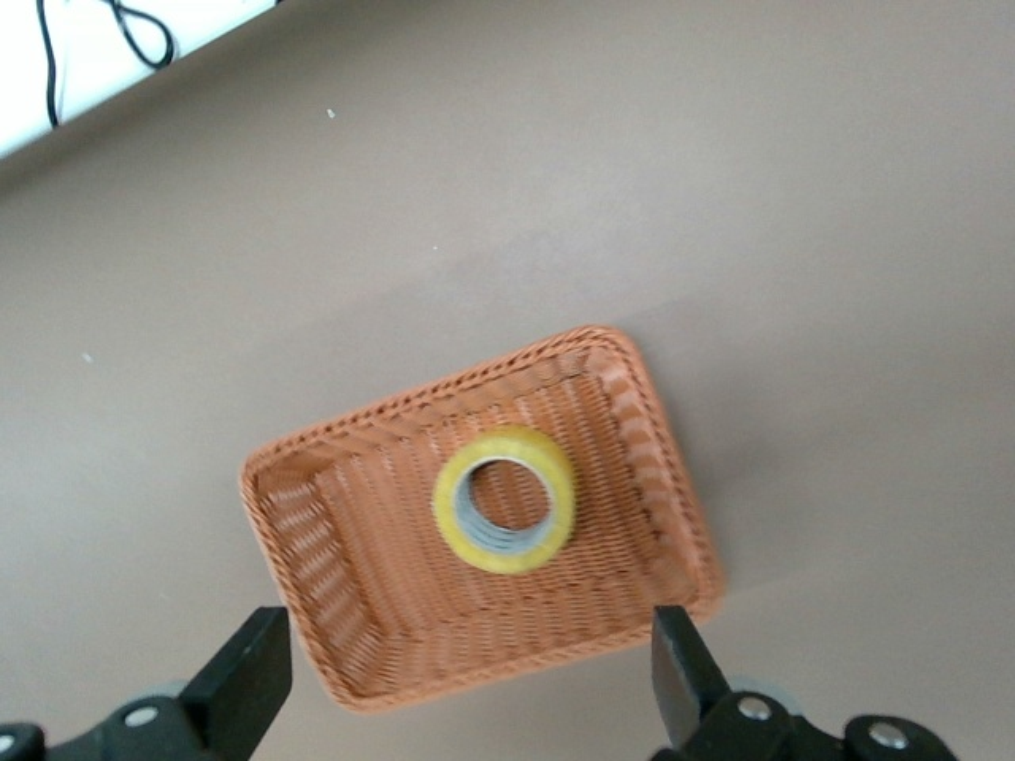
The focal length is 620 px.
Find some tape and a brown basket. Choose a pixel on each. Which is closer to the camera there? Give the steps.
Tape: pixel (495, 547), depth ≈ 49.9 cm
Brown basket: pixel (403, 625), depth ≈ 56.4 cm
Compare the depths: 49.9 < 56.4
Closer: tape
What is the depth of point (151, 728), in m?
0.100
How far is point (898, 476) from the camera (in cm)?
48.8
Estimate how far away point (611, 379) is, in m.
0.483
